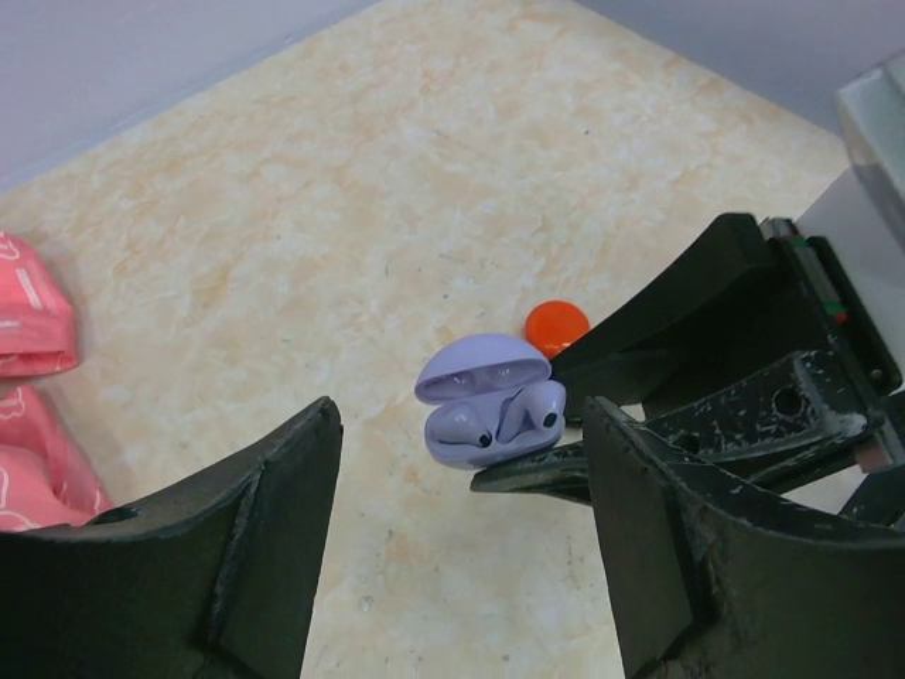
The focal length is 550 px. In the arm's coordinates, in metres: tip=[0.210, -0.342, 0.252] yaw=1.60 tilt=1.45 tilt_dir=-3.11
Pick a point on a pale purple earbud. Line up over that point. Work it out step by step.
Pale purple earbud: pixel (535, 409)
Going straight down, the gripper lands at: (480, 575)
Gap right in the picture ≈ 0.022 m
Gap up in the picture ≈ 0.014 m
Picture right, in the arm's axes = (cos(yaw), sin(yaw)) = (cos(1.60), sin(1.60)) = (-0.029, 1.000)
Picture up, in the arm's axes = (-sin(yaw), cos(yaw)) = (-1.000, -0.029)
Move = gap right × picture right + gap up × picture up = 0.022 × (-0.029, 1.000) + 0.014 × (-1.000, -0.029) = (-0.015, 0.022) m
Target = tip + move = (0.210, -0.342) + (-0.015, 0.022) = (0.195, -0.320) m
Length of the move = √((-0.015)² + 0.022²) = 0.027 m
Lined up to begin with (within 0.02 m)? 0.027 ≥ 0.02, so no
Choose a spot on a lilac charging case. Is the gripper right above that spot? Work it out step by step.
Lilac charging case: pixel (478, 371)
Going straight down, the gripper lands at: (480, 575)
Gap right in the picture ≈ 0.004 m
Gap up in the picture ≈ 0.027 m
Picture right, in the arm's axes = (cos(yaw), sin(yaw)) = (cos(1.60), sin(1.60)) = (-0.029, 1.000)
Picture up, in the arm's axes = (-sin(yaw), cos(yaw)) = (-1.000, -0.029)
Move = gap right × picture right + gap up × picture up = 0.004 × (-0.029, 1.000) + 0.027 × (-1.000, -0.029) = (-0.027, 0.003) m
Target = tip + move = (0.210, -0.342) + (-0.027, 0.003) = (0.183, -0.339) m
Length of the move = √((-0.027)² + 0.003²) = 0.027 m
Lined up (within 0.02 m)? 0.027 ≥ 0.02, so no
